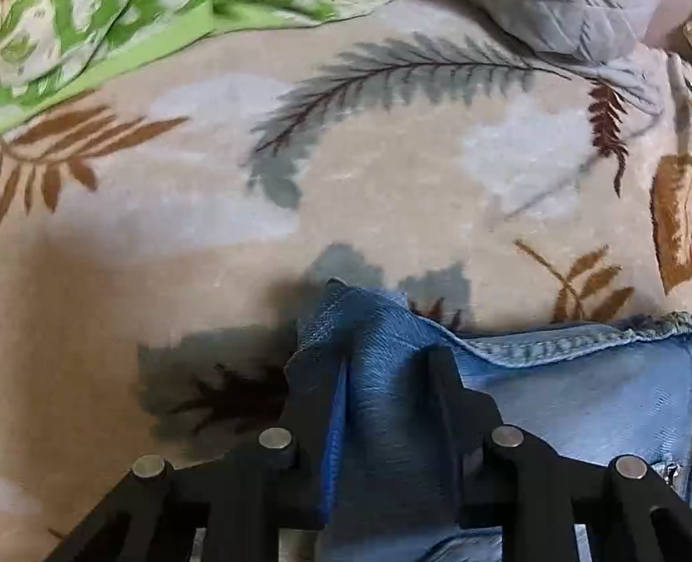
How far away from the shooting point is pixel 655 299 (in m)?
0.223

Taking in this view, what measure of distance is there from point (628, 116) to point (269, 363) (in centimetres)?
34.2

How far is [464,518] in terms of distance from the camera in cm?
6.6

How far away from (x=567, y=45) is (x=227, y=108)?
0.245 metres

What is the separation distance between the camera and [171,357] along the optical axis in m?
0.153

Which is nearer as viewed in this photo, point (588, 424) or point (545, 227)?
point (588, 424)

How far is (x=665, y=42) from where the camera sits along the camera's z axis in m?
0.372

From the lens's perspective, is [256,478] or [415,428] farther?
[415,428]

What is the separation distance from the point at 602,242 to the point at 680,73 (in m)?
0.386

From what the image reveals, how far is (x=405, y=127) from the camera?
0.215 metres

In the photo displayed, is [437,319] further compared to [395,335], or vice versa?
[437,319]

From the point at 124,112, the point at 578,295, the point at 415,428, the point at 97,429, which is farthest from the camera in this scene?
the point at 578,295

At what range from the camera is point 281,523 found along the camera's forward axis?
0.224ft

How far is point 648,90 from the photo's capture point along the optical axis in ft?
0.980

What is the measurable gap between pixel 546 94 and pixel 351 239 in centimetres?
19.8

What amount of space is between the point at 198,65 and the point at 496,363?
0.692 feet

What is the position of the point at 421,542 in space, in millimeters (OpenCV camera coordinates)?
(19, 72, 96)

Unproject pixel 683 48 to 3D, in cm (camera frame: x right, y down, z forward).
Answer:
(47.7, -32.7, 37.1)

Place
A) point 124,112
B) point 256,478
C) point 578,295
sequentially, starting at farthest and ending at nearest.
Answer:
point 578,295 → point 124,112 → point 256,478

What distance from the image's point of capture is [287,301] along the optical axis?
6.76 inches

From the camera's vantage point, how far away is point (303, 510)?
2.63 inches

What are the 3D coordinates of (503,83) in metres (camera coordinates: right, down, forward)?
(0.107, -0.136, 0.248)

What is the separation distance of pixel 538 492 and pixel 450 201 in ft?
0.547
